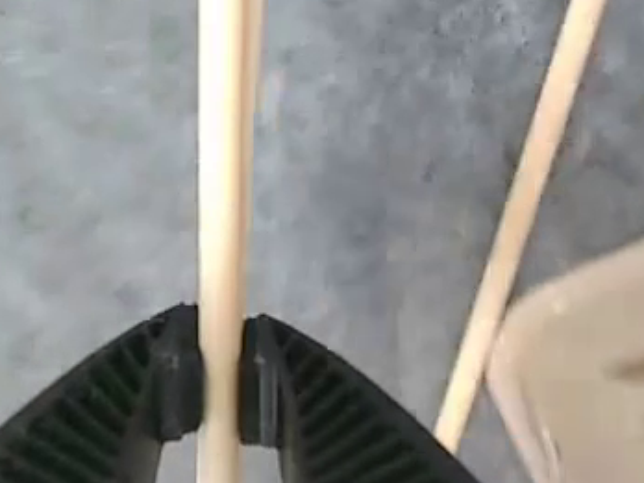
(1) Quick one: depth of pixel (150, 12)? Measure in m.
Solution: It's 0.151m away.
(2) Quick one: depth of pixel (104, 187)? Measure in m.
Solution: It's 0.164m away.
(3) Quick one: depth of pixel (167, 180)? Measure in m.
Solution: It's 0.165m away.
